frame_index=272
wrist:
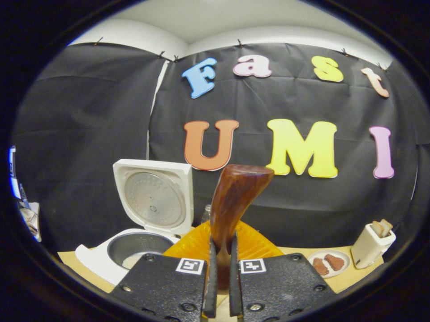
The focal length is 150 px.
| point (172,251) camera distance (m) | 0.081 |
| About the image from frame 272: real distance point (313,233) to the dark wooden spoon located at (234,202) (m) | 0.745 |
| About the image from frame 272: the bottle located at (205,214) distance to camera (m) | 0.550 |
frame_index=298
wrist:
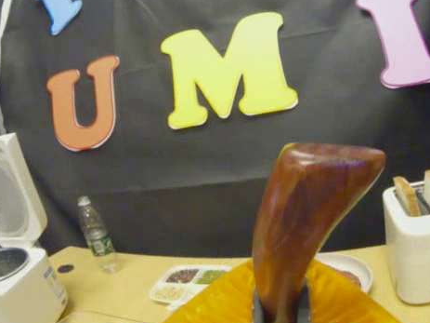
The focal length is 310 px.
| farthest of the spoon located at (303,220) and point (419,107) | point (419,107) |
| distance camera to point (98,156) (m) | 0.894 |
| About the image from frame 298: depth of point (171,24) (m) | 0.805 |
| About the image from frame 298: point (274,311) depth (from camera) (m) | 0.099 |
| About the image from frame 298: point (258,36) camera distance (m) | 0.722 |
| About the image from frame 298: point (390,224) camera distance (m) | 0.410 |
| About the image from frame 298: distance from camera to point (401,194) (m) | 0.413 |
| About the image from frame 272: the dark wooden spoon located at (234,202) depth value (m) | 0.082 |
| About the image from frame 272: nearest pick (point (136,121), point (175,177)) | point (175,177) |
